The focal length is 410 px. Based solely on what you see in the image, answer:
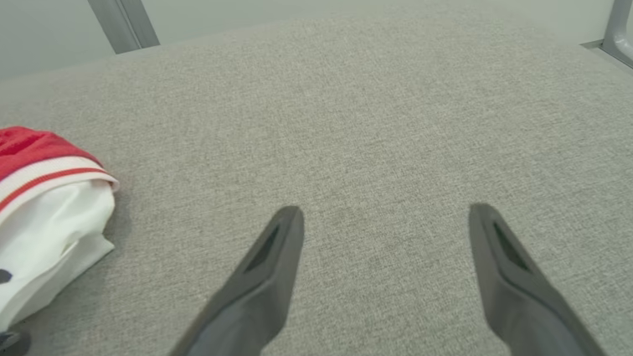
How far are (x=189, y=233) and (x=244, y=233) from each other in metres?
0.03

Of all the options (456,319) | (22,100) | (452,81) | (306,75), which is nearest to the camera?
(456,319)

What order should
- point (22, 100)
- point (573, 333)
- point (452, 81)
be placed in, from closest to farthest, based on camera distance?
1. point (573, 333)
2. point (452, 81)
3. point (22, 100)

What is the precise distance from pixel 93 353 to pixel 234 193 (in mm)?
94

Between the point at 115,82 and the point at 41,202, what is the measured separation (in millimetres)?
179

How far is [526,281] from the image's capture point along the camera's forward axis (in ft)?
0.24

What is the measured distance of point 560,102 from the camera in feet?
0.82

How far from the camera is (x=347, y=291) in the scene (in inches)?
6.86

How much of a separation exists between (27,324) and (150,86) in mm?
200

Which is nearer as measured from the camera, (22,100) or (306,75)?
(306,75)

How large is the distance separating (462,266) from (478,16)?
0.29m

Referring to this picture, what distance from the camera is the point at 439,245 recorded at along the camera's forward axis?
182 mm

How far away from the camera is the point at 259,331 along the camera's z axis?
0.08 m

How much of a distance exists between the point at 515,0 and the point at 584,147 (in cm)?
70.3

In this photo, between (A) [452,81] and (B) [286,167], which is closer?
(B) [286,167]

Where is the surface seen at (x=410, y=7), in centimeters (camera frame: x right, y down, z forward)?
(9.5, -17.1, 40.9)

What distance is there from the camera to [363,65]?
0.32 metres

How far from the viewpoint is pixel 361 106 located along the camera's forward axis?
0.892 feet

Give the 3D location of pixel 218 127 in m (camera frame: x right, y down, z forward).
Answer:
(-0.062, -0.032, 0.275)

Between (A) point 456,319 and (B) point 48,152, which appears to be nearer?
(A) point 456,319

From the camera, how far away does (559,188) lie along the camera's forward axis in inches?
7.73

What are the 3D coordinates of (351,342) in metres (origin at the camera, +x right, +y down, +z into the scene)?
(0.014, 0.064, 0.160)

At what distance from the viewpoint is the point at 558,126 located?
0.23 m
